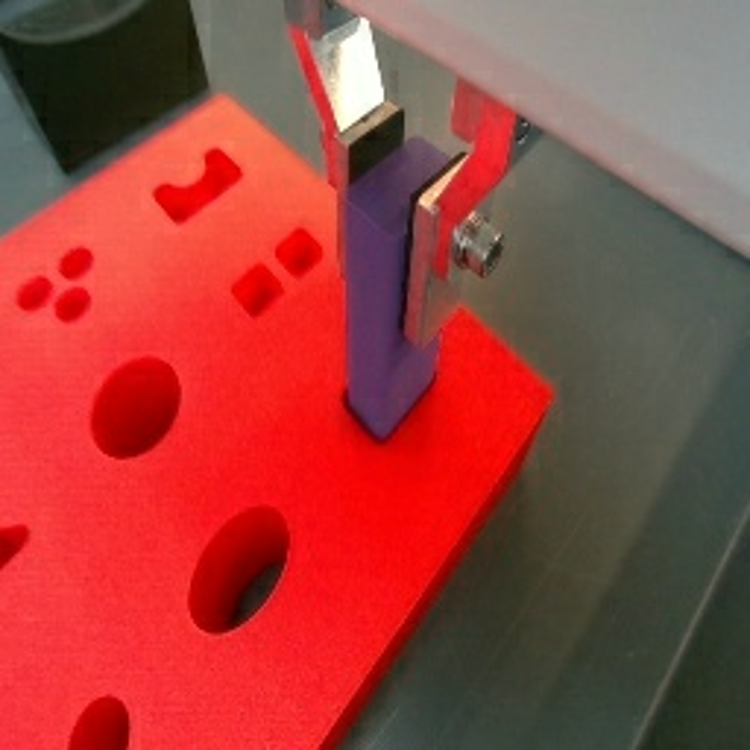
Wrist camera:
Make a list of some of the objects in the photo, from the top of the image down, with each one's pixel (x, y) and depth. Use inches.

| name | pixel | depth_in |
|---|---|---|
| black container | [89, 71] | 11.9 |
| red board with holes | [200, 543] | 6.2 |

